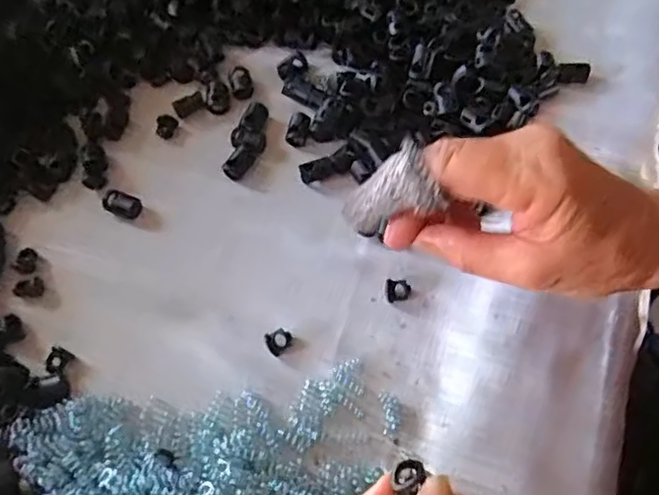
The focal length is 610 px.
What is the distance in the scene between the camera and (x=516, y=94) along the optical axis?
36.3 cm

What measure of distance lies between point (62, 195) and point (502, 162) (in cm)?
27.3

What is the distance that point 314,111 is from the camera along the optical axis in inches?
15.60

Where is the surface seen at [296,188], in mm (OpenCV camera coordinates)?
(-18, -34, 374)

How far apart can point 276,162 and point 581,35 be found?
21.5 cm

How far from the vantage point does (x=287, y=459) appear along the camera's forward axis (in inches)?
11.44

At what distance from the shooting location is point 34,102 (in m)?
0.40

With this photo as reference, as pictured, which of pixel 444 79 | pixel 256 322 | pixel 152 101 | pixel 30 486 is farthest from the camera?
pixel 152 101

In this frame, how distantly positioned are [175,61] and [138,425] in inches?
9.38

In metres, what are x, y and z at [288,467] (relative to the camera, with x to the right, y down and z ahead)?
(-0.019, 0.106, 0.287)

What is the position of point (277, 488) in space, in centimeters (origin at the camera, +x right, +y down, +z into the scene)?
(-2.4, 11.3, 28.0)

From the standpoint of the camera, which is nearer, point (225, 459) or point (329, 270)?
point (225, 459)

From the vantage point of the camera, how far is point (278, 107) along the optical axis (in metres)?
0.40

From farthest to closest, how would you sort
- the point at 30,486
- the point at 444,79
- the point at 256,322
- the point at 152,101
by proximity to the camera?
the point at 152,101 → the point at 444,79 → the point at 256,322 → the point at 30,486

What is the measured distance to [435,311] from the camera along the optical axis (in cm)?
32.4

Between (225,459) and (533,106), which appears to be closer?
(225,459)

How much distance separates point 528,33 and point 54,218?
315mm

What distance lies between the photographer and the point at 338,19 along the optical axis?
0.40 m

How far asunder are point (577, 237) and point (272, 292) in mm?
170

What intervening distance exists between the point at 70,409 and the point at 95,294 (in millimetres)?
66

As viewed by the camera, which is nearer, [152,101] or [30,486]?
[30,486]

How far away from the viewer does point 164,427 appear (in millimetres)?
304

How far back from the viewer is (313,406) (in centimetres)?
30.3
